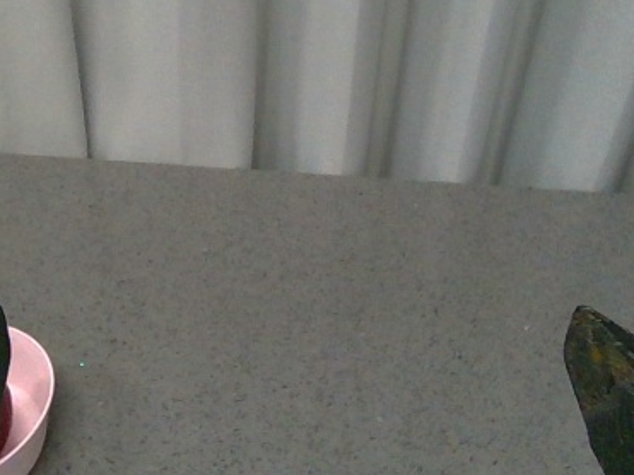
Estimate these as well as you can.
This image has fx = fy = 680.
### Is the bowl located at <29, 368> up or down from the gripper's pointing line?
down

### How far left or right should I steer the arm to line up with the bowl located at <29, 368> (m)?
0.129 meters to the left

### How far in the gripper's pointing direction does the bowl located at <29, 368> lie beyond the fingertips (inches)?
9.3 inches

